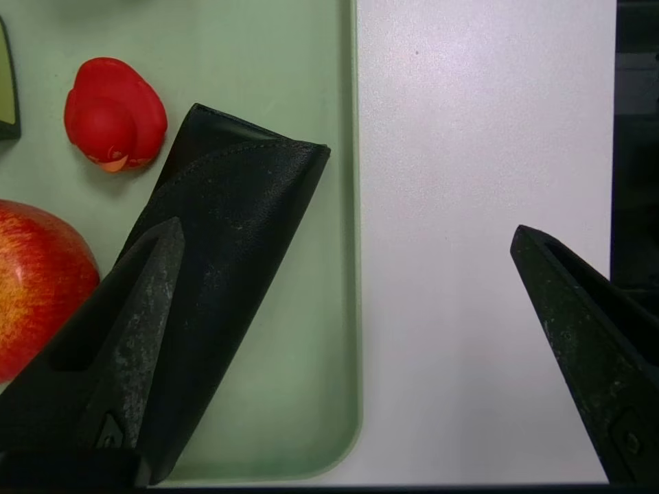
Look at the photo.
**Question:** distance from the spot at (118, 143) to the black pouch near (236, 227) in cm?
**Answer:** ~6.2 centimeters

**Question:** From the camera, how far is the black pouch near (236, 227) in cm?
**Answer:** ~19.1 centimeters

**Question:** how far the spot at (384, 206) from the spot at (147, 42)
I need it in cm.
**Answer:** ~14.6 centimeters

**Question:** Range to the spot at (118, 143) in cm?
**Answer:** ~18.8 centimeters

